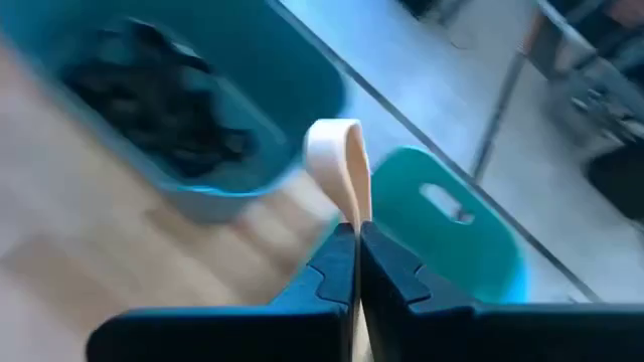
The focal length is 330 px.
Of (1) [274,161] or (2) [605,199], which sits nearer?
(1) [274,161]

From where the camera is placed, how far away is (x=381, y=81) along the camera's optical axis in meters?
1.975

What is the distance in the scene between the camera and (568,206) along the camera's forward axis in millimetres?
2397

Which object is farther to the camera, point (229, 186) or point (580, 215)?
point (580, 215)

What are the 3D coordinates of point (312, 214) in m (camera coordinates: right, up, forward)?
(-0.018, -0.038, 0.375)

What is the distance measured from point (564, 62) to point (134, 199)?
164.81 inches

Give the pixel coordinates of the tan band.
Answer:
(344, 174)

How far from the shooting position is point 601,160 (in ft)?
8.985

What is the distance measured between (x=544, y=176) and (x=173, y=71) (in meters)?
2.739

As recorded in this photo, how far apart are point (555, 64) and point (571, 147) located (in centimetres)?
120.7

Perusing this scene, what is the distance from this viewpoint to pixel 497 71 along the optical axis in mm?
2780

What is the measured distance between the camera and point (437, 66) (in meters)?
2.361

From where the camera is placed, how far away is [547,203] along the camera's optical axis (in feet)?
7.482

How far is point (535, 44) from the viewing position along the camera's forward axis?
3.480m

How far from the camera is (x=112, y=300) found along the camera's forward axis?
259 millimetres

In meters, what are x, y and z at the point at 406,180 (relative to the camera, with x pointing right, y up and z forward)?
(0.083, 0.001, 0.346)

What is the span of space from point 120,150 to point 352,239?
8.73 inches

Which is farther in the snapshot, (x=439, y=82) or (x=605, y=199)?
(x=605, y=199)
